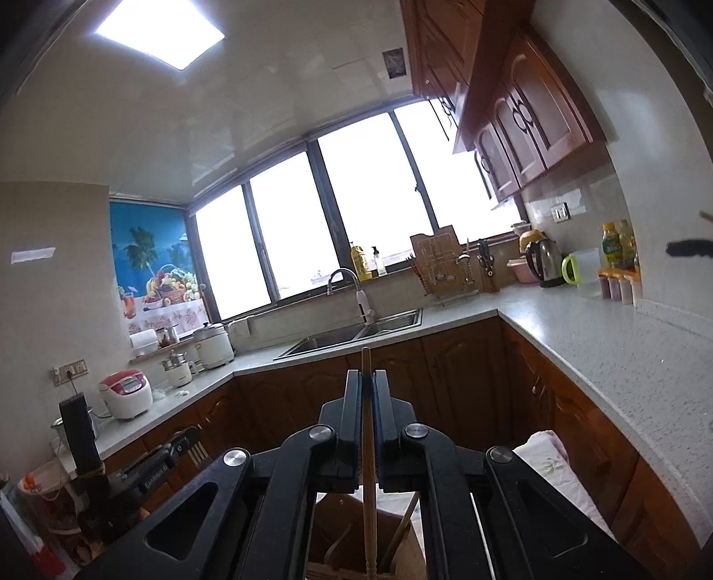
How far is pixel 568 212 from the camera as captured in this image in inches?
42.06

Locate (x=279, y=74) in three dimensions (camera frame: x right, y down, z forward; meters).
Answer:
(-0.431, -1.196, 1.139)

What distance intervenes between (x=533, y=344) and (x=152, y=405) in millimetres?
1673

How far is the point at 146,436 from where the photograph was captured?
775 mm

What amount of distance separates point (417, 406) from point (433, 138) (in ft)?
5.738

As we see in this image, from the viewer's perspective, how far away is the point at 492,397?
1103mm

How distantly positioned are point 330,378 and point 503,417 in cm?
87.6

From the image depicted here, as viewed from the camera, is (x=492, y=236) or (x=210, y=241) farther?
(x=210, y=241)

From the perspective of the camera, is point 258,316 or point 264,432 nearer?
point 264,432

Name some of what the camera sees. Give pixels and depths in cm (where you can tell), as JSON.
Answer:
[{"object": "brown cardboard box", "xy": [340, 528], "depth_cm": 22.8}, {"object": "long thin wooden stick", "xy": [369, 501]}]

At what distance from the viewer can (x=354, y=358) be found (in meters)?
1.238

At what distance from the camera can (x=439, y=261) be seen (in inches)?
58.16

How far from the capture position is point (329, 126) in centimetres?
186.3

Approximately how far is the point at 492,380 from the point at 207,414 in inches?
54.72

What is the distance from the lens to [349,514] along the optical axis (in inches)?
8.82

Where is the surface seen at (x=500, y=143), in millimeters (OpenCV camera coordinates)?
(645, -673, 1005)

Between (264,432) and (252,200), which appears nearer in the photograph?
(264,432)

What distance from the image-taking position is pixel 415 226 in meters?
1.831
